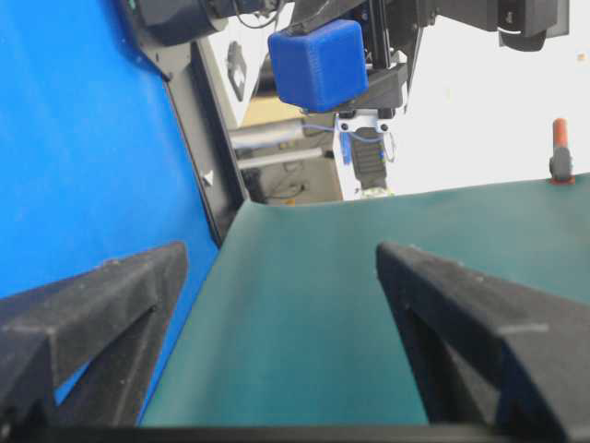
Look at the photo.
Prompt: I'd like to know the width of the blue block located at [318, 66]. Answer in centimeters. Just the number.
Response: 5.1

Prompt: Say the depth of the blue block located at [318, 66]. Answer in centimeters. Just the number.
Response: 31.3

